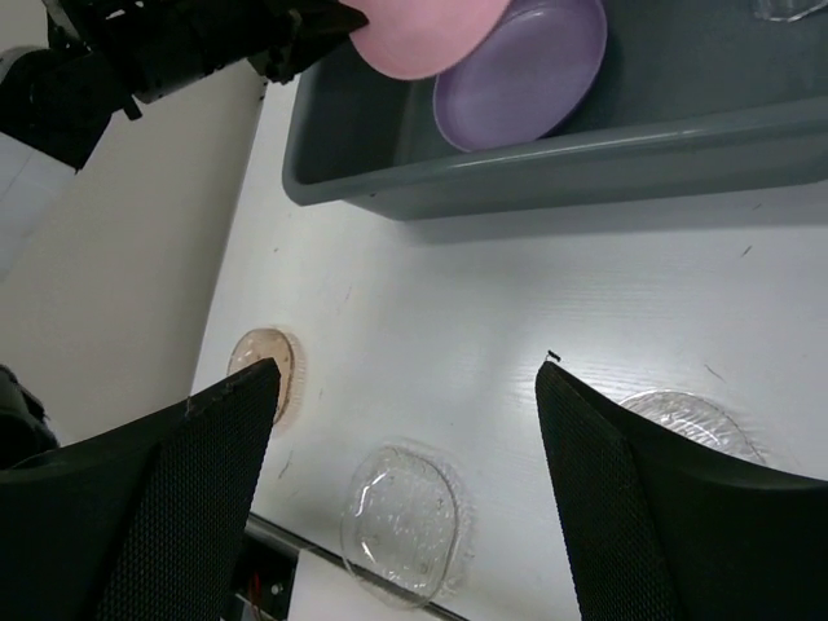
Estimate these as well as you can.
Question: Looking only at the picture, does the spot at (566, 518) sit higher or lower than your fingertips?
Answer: lower

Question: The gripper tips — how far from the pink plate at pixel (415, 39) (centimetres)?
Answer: 37.0 cm

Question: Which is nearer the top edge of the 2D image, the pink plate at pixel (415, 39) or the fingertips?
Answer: the pink plate at pixel (415, 39)

